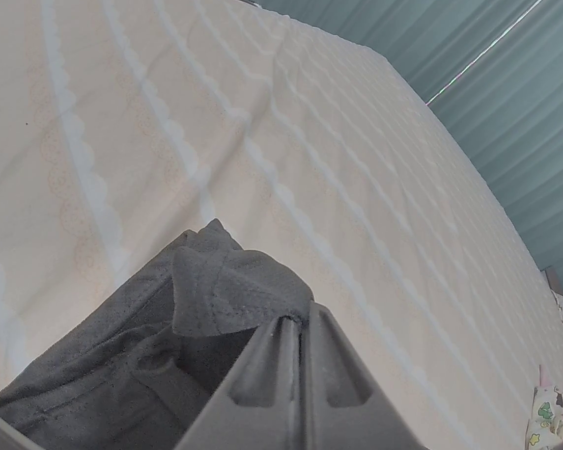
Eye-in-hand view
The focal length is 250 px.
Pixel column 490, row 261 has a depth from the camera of 47.9 cm.
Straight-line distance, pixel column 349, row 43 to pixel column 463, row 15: 82.2 cm.
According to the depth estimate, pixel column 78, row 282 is 12.3 cm from the camera.
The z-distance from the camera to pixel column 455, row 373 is 25.6 cm.
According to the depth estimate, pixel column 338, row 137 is 34.0 cm from the camera.
